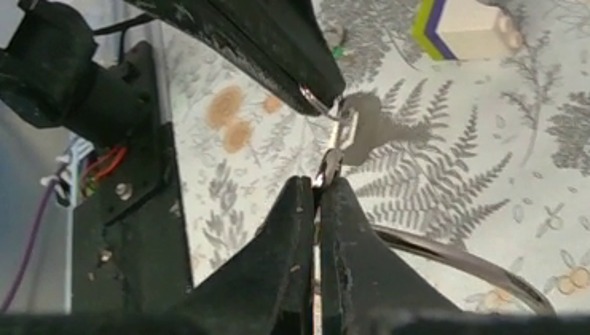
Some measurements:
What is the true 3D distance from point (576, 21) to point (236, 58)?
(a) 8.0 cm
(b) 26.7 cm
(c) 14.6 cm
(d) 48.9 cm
b

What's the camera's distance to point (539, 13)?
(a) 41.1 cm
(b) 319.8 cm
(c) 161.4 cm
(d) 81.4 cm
a

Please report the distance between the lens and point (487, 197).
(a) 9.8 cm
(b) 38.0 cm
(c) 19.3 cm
b

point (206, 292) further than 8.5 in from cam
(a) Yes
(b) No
b

